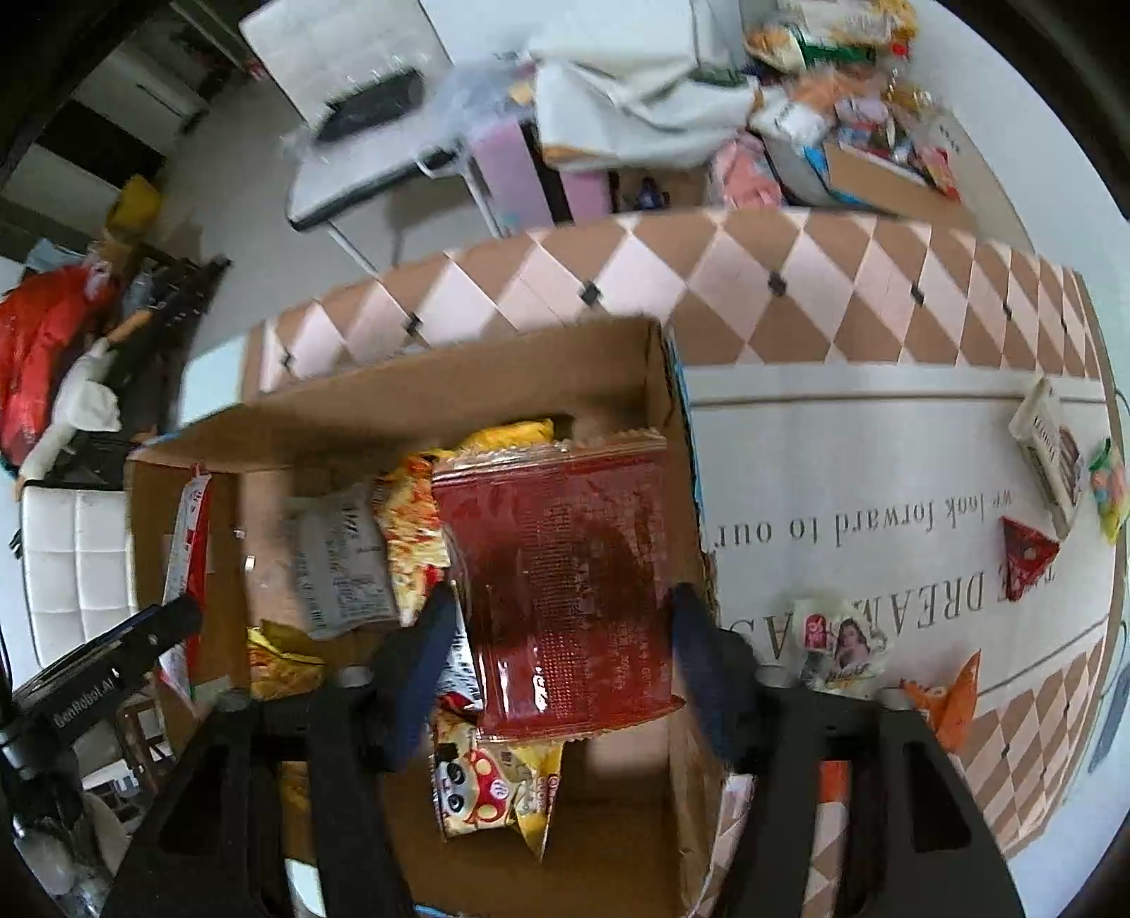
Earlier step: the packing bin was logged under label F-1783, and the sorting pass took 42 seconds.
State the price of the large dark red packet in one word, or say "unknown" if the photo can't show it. Unknown
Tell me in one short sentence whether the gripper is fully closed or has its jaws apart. The gripper's jaws are apart, with a red packet between them.
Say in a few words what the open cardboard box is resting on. A table with a diamond-patterned cover
check: width of the dark red packet located at (565,573) < 3 centimetres? Format: JSON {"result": false}
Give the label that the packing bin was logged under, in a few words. Label F-1783
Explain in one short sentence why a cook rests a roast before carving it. Resting helps the meat keep more of its juices when it is cut.
